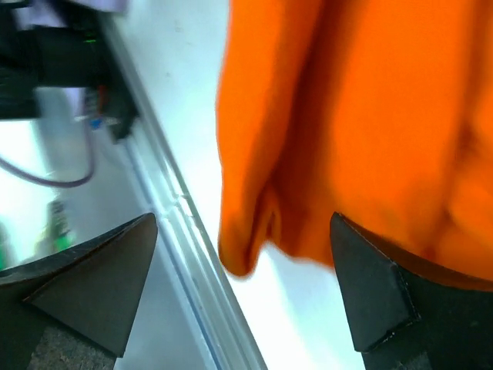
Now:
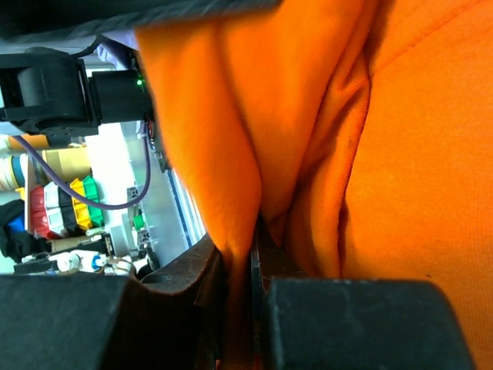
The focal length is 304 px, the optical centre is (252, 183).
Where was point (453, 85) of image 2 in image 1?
out of view
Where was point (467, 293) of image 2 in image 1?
out of view
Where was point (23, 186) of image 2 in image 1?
out of view
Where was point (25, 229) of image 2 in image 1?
out of view
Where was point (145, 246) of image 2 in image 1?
hidden
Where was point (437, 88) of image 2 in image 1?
out of view
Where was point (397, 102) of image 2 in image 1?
out of view
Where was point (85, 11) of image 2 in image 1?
out of view
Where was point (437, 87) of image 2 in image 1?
out of view
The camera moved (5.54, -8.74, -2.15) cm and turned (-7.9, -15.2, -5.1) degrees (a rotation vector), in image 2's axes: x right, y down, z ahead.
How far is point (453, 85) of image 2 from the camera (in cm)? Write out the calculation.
In image 1: out of view, so can't triangulate
Estimated depth: about 7.1 cm
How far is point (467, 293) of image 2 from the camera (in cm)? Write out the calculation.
In image 1: out of view, so can't triangulate
Estimated depth: about 7.4 cm
